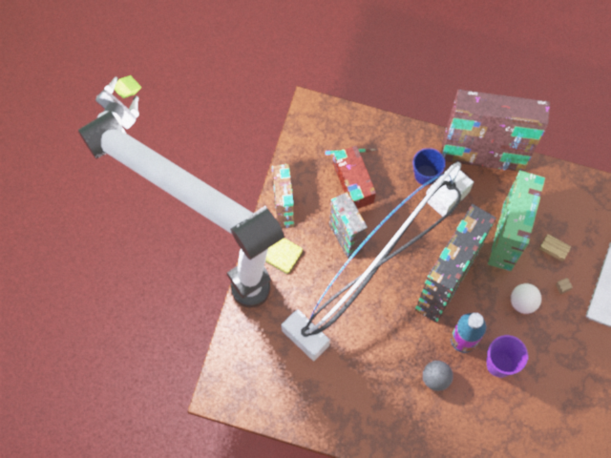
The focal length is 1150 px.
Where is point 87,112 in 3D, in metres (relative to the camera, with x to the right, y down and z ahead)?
(-0.689, -0.369, 3.616)

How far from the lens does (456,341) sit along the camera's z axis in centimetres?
251.5

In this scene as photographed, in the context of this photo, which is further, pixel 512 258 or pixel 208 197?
pixel 512 258

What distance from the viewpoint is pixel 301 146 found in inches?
107.29

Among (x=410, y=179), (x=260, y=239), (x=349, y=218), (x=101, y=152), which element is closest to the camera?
(x=260, y=239)

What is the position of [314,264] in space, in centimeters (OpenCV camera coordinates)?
(2.1, 8.2, 263.3)

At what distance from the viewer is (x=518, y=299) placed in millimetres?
2549

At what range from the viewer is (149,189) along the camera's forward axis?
3.535 m

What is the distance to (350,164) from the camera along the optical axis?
2.632 meters

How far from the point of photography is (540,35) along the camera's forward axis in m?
3.708

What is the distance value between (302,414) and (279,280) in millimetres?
312

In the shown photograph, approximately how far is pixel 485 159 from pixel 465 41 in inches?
44.42

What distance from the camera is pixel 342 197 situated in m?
2.494

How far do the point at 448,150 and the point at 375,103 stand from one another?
1012 millimetres

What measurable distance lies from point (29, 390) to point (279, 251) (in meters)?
1.121

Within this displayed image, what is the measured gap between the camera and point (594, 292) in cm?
260.4

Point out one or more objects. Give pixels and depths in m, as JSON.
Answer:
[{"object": "ball", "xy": [437, 375], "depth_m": 2.486}]

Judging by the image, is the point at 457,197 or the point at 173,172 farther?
the point at 457,197
